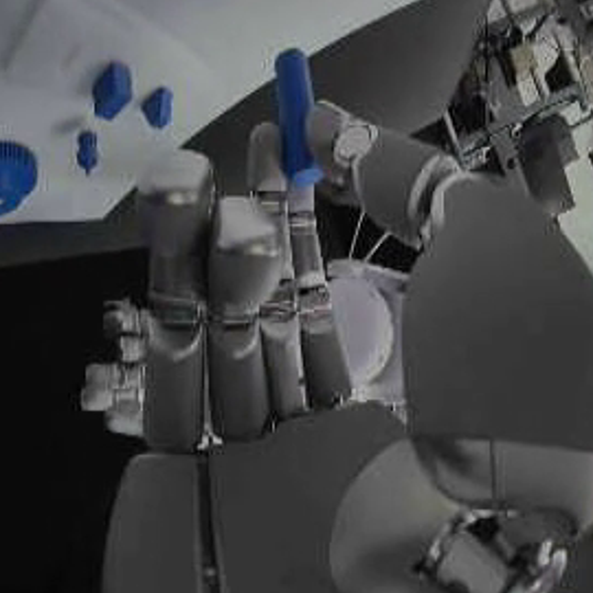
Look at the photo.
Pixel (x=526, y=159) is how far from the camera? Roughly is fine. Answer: 38 inches
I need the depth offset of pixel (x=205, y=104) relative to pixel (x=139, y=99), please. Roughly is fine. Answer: 2 inches
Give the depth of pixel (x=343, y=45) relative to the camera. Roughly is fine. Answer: 8 inches
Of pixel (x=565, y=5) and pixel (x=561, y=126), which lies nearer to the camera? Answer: pixel (x=561, y=126)
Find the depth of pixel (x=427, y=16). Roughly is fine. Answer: 7 inches
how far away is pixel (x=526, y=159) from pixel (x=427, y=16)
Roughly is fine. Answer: 48 inches
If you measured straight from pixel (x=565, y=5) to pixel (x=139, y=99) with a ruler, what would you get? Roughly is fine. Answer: 101 inches
